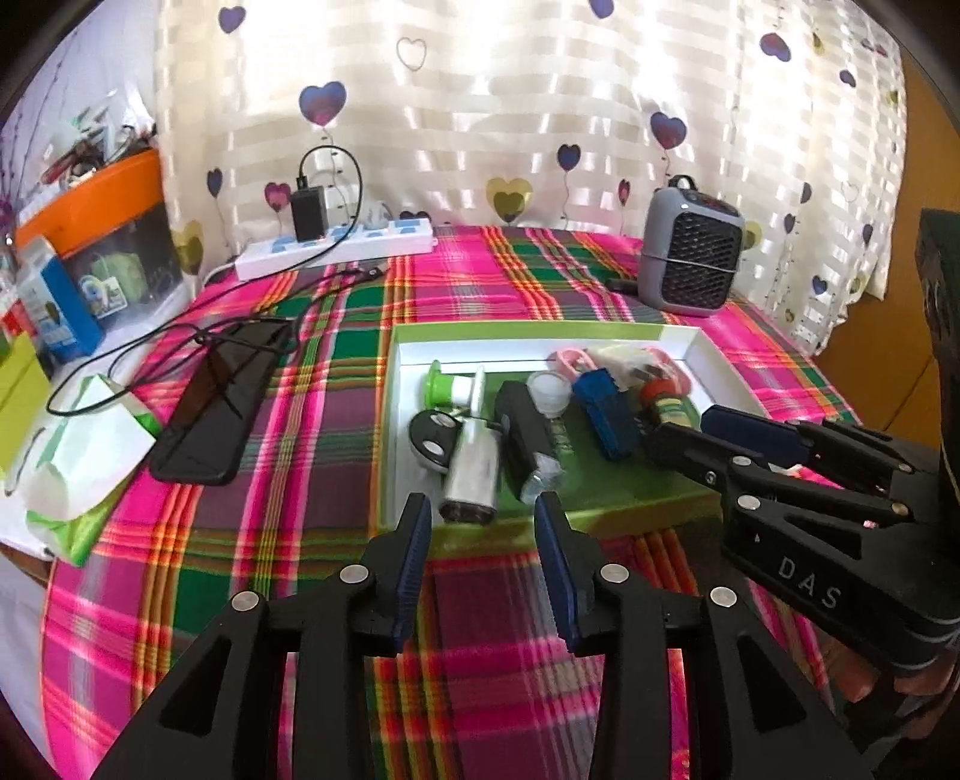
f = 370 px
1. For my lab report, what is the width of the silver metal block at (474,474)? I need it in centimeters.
approx. 2.2 cm
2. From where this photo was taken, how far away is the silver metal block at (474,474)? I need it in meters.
approx. 0.149 m
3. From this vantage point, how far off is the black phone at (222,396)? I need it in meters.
approx. 0.216 m
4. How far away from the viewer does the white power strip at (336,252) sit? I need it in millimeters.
approx. 388 mm
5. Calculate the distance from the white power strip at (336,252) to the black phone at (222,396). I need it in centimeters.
approx. 24.6 cm
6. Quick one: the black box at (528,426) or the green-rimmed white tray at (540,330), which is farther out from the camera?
the green-rimmed white tray
